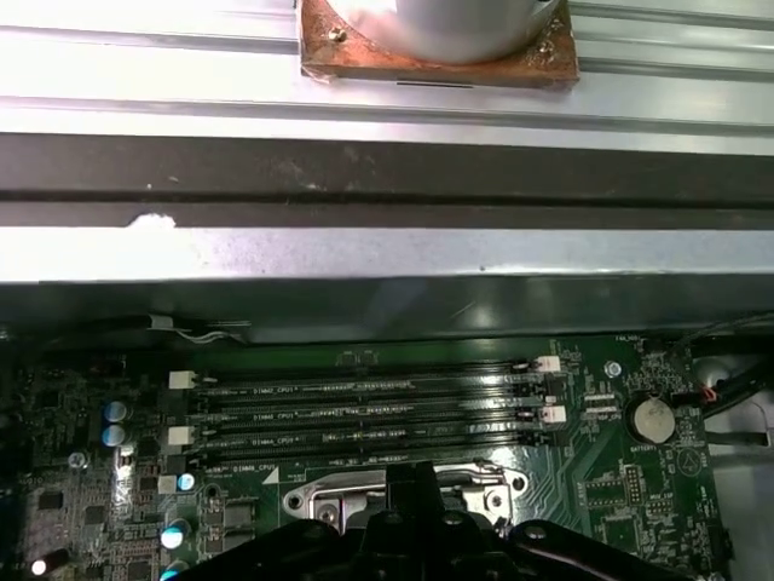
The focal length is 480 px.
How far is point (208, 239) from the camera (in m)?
0.06
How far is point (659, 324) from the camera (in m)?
0.21
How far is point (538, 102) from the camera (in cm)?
27.3
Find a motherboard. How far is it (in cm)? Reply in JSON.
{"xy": [171, 456], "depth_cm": 17.2}
